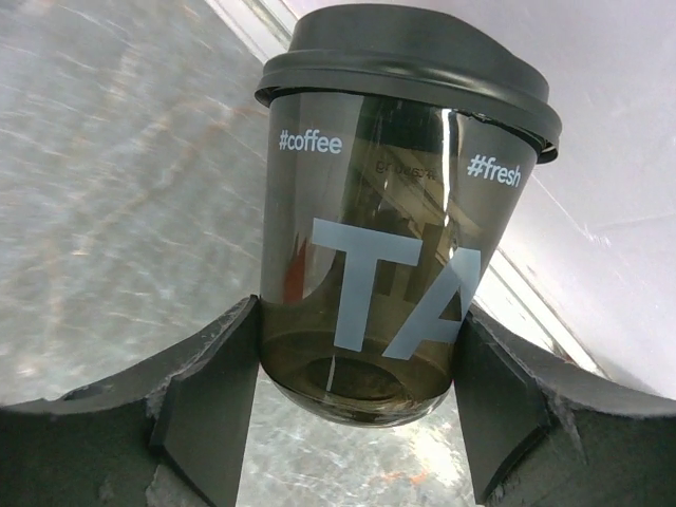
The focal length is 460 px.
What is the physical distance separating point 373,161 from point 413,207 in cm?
1.4

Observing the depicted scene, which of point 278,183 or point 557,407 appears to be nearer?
point 557,407

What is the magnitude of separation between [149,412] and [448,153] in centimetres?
7.6

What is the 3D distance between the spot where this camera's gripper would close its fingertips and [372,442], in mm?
115

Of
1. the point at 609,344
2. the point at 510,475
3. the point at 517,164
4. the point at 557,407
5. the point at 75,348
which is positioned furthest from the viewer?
the point at 609,344

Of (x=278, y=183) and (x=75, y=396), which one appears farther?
(x=278, y=183)

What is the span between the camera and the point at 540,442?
7.2 cm

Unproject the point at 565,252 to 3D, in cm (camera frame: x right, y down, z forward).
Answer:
(11.9, 0.0, 23.2)

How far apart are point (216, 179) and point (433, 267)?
0.504ft

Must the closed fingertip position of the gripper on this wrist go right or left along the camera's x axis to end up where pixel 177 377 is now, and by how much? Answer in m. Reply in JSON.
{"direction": "left", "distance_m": 0.034}

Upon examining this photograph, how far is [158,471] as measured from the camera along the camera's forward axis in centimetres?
7.3

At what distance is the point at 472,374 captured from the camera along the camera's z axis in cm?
11.4

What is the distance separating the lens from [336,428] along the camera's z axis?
0.757ft

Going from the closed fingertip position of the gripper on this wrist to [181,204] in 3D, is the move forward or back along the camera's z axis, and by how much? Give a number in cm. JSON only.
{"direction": "forward", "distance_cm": 7.9}

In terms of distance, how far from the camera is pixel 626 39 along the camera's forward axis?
12.0cm

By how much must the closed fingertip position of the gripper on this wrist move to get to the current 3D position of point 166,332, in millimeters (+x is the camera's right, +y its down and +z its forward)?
(-88, 21, 75)

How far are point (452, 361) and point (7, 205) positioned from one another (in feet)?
0.70

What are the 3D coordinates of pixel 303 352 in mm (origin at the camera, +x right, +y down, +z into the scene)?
(-9, 26, 119)

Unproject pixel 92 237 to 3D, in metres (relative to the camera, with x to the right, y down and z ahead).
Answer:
(-0.117, -0.008, 0.223)

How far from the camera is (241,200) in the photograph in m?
0.23

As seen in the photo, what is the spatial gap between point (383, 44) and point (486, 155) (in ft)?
0.11

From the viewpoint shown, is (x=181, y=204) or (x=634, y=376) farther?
(x=634, y=376)

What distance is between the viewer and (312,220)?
0.364 ft

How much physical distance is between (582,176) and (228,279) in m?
0.17

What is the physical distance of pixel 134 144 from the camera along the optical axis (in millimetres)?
227

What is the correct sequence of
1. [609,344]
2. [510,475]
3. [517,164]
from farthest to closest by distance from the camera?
1. [609,344]
2. [517,164]
3. [510,475]

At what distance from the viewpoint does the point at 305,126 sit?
0.352 feet
